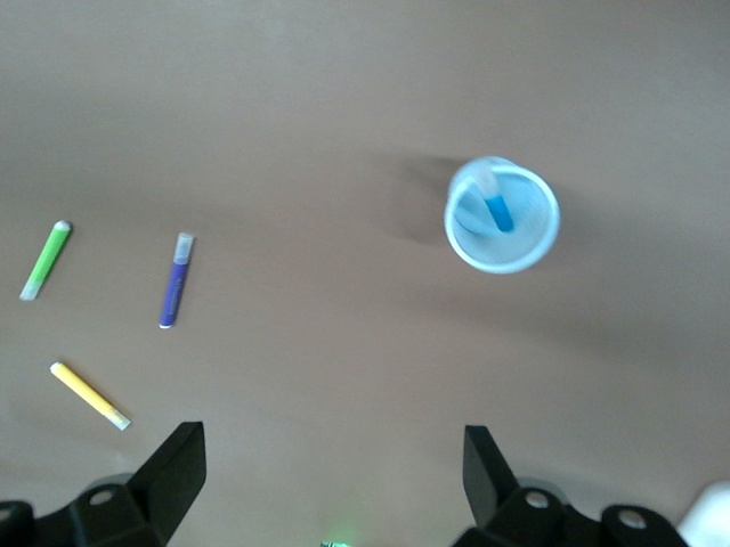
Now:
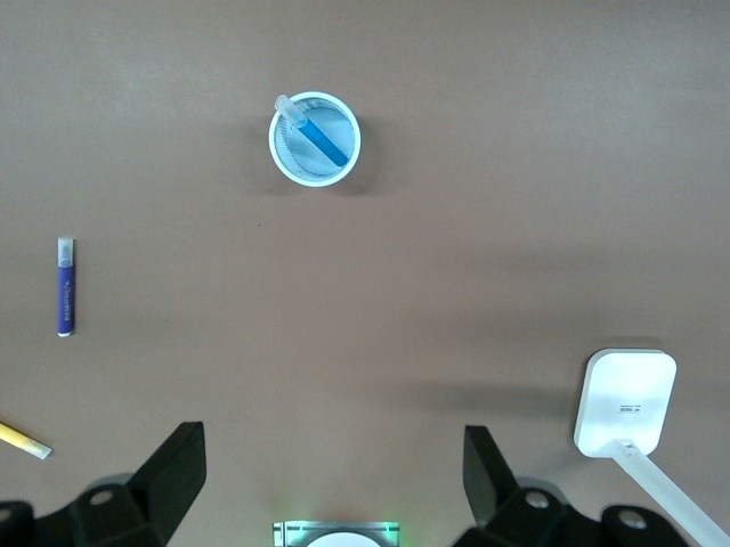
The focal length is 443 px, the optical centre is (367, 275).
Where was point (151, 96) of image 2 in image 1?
[310, 107]
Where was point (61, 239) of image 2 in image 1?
[182, 236]
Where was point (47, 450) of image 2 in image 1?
[127, 422]
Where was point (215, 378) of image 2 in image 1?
[303, 402]
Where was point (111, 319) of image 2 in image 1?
[213, 323]
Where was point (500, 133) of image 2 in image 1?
[698, 232]
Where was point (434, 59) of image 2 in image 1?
[649, 133]
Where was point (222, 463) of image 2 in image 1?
[290, 478]
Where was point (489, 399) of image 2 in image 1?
[582, 492]
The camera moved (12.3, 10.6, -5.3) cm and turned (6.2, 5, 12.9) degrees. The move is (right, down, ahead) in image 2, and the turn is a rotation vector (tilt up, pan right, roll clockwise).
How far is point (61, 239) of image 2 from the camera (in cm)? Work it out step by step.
Same point in image 1: (182, 236)
Lens distortion: small
With the camera's turn undone = (182, 236) rotated by (-6.2, -5, -12.9) degrees = (136, 332)
Disparity in y = 332 − 239 = 93 px
Pixels from centre = 332 − 275 = 57 px
Depth = (focal length × move down − pixels from centre × move ahead) ÷ disparity = (443 × 10.6 − 57 × (-5.3)) ÷ 93 = (4695.8 − (-302.1)) ÷ 93 = 4997.9 ÷ 93 = 53.7 cm
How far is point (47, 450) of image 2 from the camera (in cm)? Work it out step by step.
Same point in image 1: (127, 422)
Lens distortion: small
With the camera's turn undone = (127, 422) rotated by (-6.2, -5, -12.9) degrees = (110, 547)
Disparity in y = 547 − 450 = 97 px
Pixels from centre = 547 − 275 = 272 px
Depth = (focal length × move down − pixels from centre × move ahead) ÷ disparity = (443 × 10.6 − 272 × (-5.3)) ÷ 97 = (4695.8 − (-1441.6)) ÷ 97 = 6137.4 ÷ 97 = 63.3 cm
